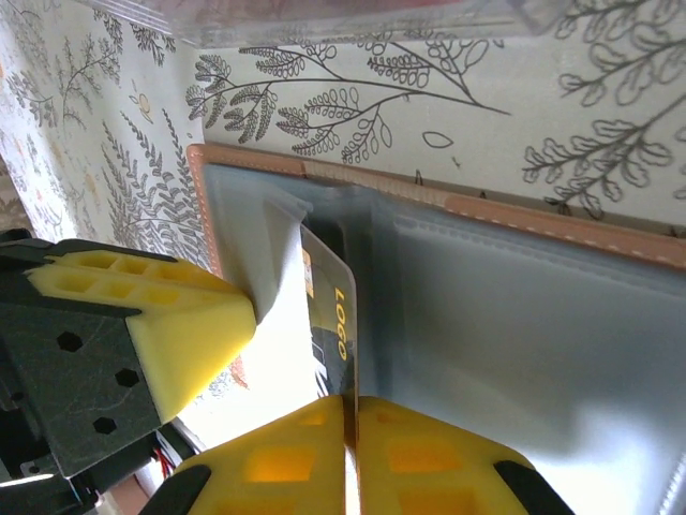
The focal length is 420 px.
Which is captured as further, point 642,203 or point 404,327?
point 404,327

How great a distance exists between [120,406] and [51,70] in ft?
0.687

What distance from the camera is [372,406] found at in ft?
0.274

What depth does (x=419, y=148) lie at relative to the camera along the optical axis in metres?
0.084

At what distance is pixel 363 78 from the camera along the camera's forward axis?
8.7 cm

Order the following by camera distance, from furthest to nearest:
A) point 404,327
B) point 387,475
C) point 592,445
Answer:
point 404,327 > point 592,445 > point 387,475

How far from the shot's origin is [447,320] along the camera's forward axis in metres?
0.096

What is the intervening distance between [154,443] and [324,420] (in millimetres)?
401

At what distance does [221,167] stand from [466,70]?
3.61 inches

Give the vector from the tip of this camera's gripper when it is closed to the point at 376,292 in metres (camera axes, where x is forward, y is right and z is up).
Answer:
(0.016, 0.007, 0.026)

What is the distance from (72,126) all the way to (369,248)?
0.749 ft

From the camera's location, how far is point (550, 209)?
2.79 inches

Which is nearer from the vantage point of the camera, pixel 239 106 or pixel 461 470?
pixel 461 470

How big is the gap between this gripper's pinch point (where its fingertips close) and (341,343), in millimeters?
16

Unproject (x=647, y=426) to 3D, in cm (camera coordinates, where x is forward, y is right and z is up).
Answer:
(7.3, 5.3, -3.0)

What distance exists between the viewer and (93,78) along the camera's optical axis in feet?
0.629

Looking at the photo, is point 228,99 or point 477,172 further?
point 228,99

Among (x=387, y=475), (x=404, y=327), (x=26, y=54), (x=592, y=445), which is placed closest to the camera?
(x=387, y=475)

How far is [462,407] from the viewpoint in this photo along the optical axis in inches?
4.07

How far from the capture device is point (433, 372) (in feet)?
0.349

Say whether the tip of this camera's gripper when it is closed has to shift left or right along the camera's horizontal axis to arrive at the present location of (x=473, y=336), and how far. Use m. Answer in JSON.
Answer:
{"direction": "right", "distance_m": 0.027}

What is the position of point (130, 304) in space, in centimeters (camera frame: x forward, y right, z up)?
(11.7, -6.1, -1.3)

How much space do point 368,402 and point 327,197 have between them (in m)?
0.050

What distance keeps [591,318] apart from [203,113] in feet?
0.409

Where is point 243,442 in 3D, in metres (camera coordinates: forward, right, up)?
(0.070, -0.017, -0.031)

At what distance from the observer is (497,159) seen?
7.4 centimetres

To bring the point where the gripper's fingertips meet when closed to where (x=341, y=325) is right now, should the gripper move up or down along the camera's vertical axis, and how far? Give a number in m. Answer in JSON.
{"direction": "up", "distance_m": 0.020}
